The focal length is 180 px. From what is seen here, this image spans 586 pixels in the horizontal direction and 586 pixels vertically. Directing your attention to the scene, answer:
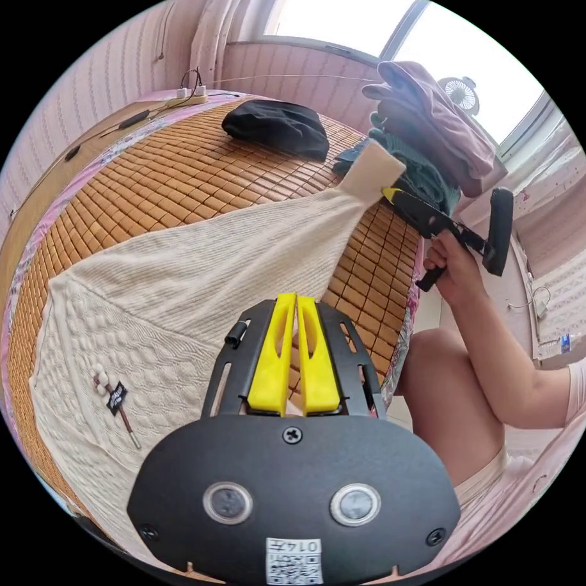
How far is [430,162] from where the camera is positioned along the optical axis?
0.261m

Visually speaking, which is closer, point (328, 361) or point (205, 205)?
point (328, 361)

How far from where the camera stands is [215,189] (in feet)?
1.027

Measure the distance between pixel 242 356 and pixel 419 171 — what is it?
0.481 metres

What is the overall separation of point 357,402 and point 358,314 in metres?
0.236

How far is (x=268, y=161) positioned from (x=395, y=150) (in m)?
0.301

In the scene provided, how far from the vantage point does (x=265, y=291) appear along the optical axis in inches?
10.21

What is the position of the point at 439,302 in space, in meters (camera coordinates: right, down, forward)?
(1.287, 0.081, 1.268)

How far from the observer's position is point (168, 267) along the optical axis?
0.235 m

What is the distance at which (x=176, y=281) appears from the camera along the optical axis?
230mm

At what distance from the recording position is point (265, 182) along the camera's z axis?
0.343 m

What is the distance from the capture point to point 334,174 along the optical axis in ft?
1.309

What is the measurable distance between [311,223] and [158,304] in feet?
0.922

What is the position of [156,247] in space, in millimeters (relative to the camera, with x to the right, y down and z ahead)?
(-224, -73, 241)

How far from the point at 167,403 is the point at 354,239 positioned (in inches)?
15.91

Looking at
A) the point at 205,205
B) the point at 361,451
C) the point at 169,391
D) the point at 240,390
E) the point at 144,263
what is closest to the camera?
the point at 361,451

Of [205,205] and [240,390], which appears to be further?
[205,205]

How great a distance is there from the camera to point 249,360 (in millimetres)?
75

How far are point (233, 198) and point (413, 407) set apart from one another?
0.533 meters

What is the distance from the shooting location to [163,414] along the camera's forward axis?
161 millimetres

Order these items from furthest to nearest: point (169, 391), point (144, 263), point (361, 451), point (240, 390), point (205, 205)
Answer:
point (205, 205) → point (144, 263) → point (169, 391) → point (240, 390) → point (361, 451)

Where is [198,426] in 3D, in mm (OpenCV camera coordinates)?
(-32, 44, 46)

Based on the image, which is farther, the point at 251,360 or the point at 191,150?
the point at 191,150
